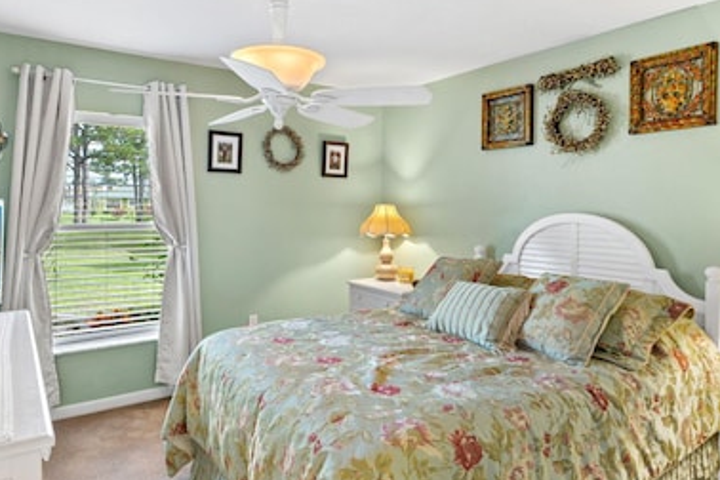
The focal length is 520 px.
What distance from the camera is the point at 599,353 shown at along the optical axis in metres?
2.47

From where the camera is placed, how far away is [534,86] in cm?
363

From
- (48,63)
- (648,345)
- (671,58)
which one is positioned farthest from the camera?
(48,63)

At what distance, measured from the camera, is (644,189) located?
3.07 m

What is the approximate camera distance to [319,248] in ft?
15.5

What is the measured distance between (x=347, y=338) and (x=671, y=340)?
5.07 feet

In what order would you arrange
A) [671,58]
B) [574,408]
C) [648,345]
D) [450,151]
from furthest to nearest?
1. [450,151]
2. [671,58]
3. [648,345]
4. [574,408]

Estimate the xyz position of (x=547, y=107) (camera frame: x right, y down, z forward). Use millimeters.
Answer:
(1299, -931, 3548)

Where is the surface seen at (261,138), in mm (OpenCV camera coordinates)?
(-825, -872, 4302)

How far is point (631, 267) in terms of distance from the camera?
121 inches

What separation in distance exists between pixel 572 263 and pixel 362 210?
2.13 metres

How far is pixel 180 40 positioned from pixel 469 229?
2.56 metres

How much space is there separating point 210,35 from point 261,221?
164 cm

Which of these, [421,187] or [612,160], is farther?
[421,187]

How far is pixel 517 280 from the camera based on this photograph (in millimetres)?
3143

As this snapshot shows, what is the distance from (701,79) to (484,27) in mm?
1218

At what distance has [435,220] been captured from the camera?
452 cm

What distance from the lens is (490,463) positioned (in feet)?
5.71

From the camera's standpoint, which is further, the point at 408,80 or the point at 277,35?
the point at 408,80

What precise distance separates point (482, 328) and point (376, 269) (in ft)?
7.48

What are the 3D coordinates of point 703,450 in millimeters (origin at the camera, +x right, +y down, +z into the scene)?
(1625, 980, 2568)

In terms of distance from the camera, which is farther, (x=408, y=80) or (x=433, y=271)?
(x=408, y=80)

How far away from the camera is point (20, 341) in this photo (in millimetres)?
2223
